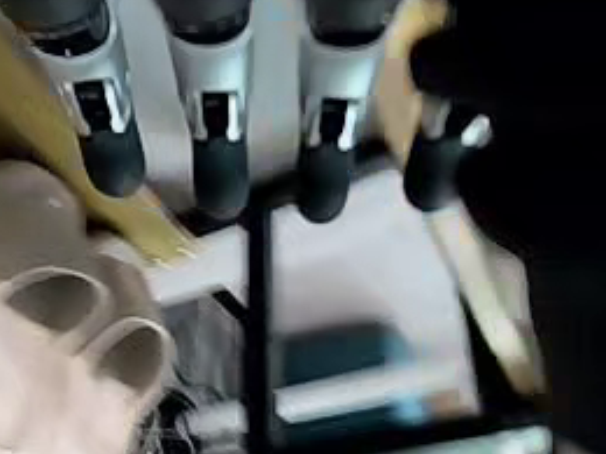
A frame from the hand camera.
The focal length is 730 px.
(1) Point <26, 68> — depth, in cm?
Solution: 52.7
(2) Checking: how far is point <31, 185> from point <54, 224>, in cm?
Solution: 3.9
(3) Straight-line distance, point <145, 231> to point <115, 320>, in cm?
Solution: 10.2
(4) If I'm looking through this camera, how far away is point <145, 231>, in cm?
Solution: 65.1
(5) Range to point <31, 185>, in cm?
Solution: 56.9
